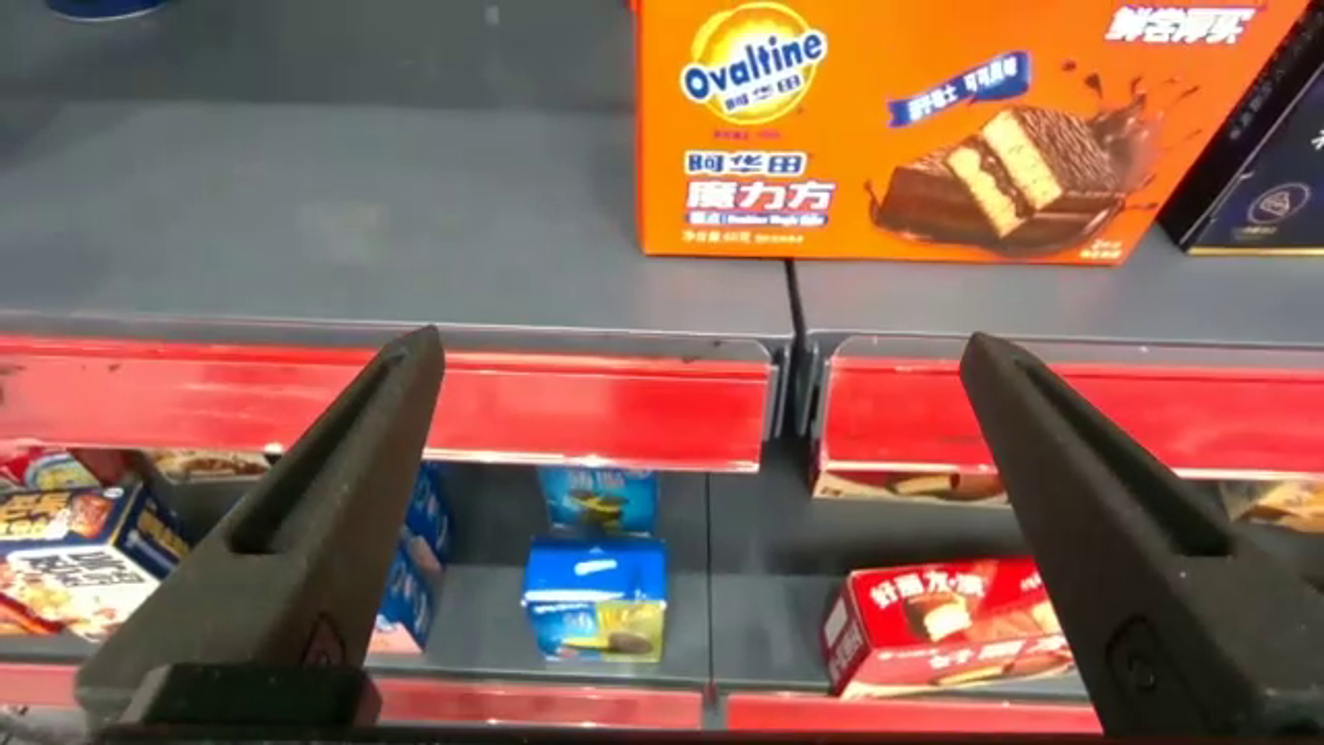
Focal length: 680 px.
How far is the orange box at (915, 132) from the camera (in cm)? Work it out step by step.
Actual span ≈ 18.1 cm
Opposite edges: (640, 132), (1211, 132)
Span in the image = 1211 - 640 = 571 px
Distance = focal length · actual span / span in the image = 680 · 18.1 / 571 = 21.6 cm
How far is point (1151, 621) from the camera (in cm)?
7.6
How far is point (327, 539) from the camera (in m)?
0.08
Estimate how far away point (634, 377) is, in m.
0.23
